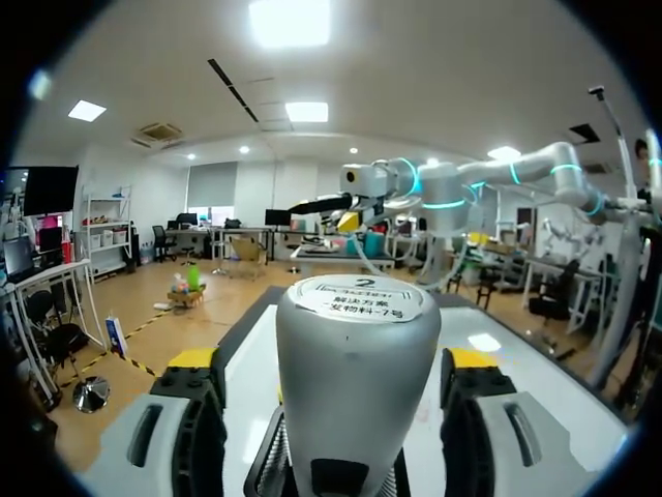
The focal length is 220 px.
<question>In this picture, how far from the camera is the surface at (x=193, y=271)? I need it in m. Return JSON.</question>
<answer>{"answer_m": 2.15}</answer>
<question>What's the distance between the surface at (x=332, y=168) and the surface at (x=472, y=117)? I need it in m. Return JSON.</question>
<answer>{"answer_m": 3.31}</answer>
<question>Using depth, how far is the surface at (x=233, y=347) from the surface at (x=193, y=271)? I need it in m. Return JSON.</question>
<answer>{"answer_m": 2.34}</answer>
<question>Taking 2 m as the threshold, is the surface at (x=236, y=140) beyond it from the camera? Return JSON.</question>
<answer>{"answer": true}</answer>
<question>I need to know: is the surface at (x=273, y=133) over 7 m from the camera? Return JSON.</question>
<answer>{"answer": false}</answer>
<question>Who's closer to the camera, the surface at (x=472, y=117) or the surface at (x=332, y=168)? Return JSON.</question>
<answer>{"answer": "surface at (x=472, y=117)"}</answer>
